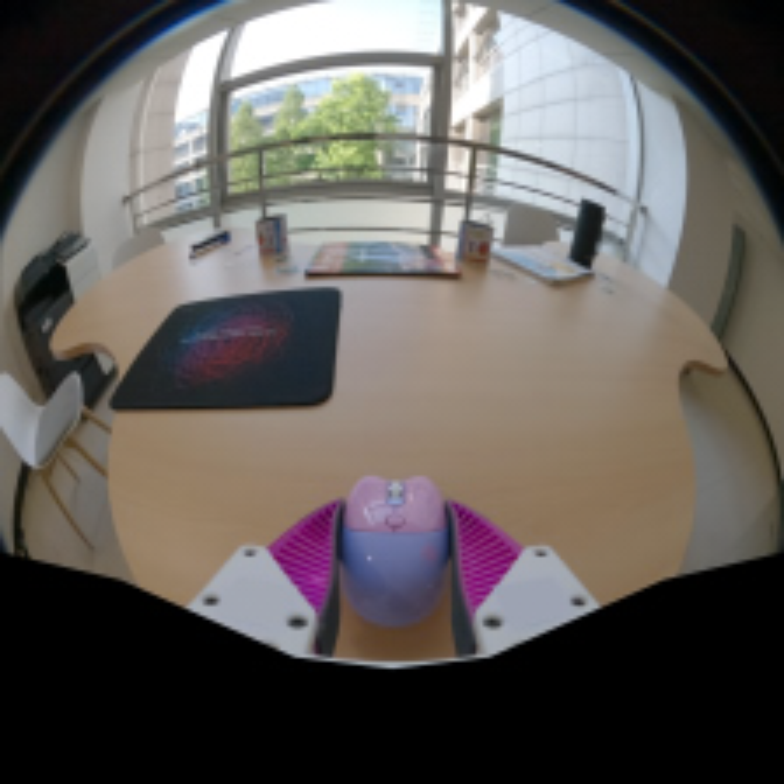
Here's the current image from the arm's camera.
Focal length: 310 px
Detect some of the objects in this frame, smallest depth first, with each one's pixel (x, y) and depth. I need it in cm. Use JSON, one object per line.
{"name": "black mouse pad", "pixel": [243, 348], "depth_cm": 33.1}
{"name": "book", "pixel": [334, 257], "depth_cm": 55.7}
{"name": "book", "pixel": [537, 260], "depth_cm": 63.2}
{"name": "white chair", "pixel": [526, 225], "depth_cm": 130.3}

